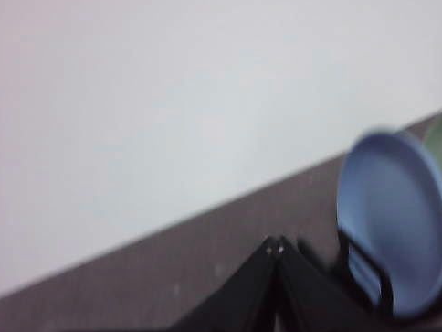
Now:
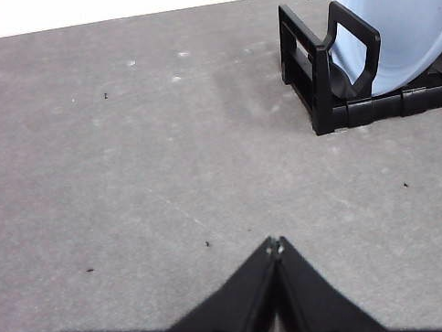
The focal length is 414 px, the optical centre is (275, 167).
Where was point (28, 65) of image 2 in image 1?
[91, 307]
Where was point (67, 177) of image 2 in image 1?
out of view
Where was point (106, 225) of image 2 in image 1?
out of view
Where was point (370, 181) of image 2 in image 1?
out of view
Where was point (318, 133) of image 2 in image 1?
out of view
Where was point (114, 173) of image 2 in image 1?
out of view
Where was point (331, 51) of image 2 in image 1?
[349, 260]
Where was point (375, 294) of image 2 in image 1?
out of view
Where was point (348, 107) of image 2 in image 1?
out of view
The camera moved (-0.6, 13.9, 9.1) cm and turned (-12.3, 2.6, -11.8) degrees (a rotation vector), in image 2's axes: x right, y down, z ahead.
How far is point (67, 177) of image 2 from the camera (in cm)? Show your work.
Same point in image 1: out of view, so can't triangulate
Estimated depth ≈ 33.1 cm
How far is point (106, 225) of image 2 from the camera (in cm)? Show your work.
Same point in image 1: out of view, so can't triangulate
Estimated depth ≈ 28.5 cm
